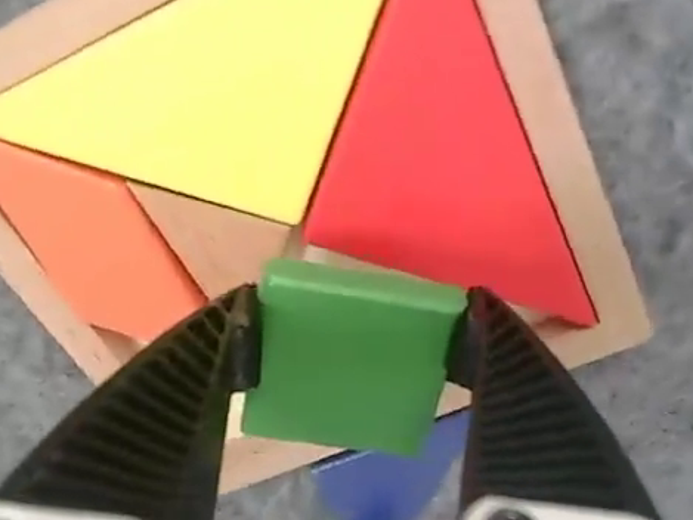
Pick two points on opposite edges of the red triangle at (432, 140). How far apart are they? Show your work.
Physical size: about 4.3 cm
Edges: (315, 186), (515, 109)
Apparent size = sqrt((515 - 315)^2 + (186 - 109)^2) = 214 px
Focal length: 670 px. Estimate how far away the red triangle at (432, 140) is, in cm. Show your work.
Depth = focal length * physical size / apparent size = 670 * 4.3 / 214 = 13.5 cm
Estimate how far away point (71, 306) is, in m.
0.149
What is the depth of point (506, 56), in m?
0.129
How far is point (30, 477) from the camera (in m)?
0.081
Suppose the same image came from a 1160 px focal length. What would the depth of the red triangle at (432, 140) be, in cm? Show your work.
Depth = focal length * physical size / apparent size = 1160 * 4.3 / 214 = 23.3 cm
